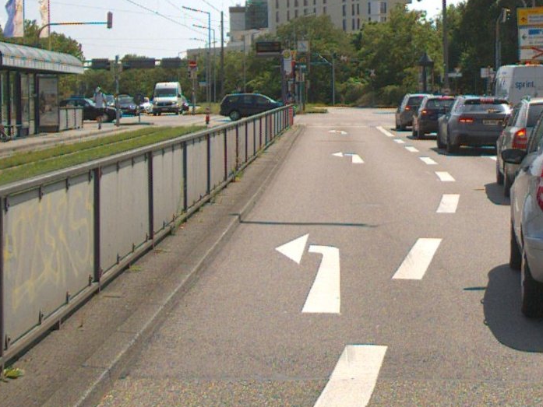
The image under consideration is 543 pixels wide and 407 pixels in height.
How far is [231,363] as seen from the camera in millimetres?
7356

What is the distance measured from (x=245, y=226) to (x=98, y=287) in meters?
5.95

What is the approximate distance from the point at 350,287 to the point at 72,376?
3957mm

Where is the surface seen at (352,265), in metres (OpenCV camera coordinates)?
(0.74, 0.54, 11.54)

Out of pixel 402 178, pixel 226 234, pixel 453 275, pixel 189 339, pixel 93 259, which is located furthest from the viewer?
pixel 402 178

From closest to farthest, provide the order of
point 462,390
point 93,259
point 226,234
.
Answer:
point 462,390 < point 93,259 < point 226,234

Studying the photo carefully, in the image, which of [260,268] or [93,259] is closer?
[93,259]

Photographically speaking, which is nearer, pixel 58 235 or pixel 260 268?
pixel 58 235

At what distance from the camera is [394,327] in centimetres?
840

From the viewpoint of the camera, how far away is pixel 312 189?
20.4 m

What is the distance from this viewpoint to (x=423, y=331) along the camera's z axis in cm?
826

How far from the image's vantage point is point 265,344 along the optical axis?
307 inches

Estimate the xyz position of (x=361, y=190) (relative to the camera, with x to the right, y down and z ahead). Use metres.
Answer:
(1.45, -0.20, 20.28)

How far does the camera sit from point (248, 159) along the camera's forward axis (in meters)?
24.2

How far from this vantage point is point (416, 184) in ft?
70.6

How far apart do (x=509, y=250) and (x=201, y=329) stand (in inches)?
192

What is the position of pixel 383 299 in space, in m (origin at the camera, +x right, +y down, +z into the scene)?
(0.86, 0.69, 9.61)

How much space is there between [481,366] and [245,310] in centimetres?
229

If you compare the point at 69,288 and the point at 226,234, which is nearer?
the point at 69,288

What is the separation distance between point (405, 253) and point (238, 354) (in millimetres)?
4943

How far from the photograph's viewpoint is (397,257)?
472 inches

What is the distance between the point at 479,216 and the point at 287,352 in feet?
28.6

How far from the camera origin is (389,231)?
14.3m
